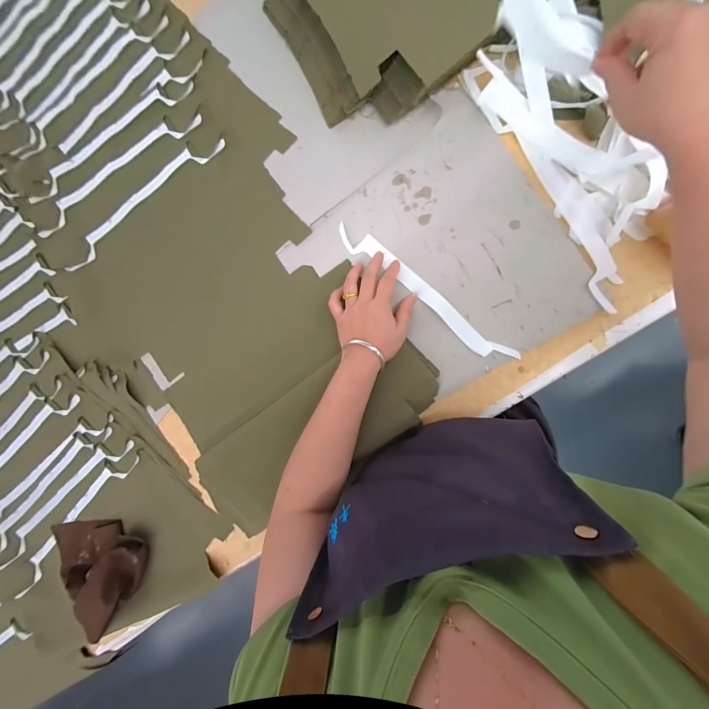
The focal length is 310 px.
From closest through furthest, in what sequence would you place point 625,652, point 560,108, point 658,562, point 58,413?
1. point 625,652
2. point 658,562
3. point 560,108
4. point 58,413

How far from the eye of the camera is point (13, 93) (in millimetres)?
493

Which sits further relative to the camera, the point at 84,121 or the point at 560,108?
the point at 84,121

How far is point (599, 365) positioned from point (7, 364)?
150.0 cm

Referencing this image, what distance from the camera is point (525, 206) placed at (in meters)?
0.404

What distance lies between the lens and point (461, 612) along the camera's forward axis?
0.194 m

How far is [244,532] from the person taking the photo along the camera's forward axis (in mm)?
470

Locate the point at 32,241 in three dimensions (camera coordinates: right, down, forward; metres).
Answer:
(-0.527, -0.184, 0.501)

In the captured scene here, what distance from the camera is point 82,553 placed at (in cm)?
47.8

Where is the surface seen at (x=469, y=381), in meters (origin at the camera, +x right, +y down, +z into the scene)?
(0.156, 0.036, 0.416)

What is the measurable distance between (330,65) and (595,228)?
1.326 ft

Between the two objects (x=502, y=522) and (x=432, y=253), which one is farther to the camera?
(x=432, y=253)

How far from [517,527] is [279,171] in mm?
507

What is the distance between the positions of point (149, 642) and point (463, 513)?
6.466ft

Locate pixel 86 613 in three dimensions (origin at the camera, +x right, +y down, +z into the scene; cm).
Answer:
(-39.4, 38.1, 45.0)

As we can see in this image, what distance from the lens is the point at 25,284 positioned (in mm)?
497

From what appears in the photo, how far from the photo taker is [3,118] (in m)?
0.489

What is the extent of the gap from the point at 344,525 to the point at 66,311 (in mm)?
551

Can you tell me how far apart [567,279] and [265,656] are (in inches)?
19.38

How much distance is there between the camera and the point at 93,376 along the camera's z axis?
488 millimetres

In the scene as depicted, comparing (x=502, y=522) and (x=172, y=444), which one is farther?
(x=172, y=444)

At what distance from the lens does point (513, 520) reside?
195 millimetres

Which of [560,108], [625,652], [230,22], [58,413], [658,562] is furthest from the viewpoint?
[58,413]
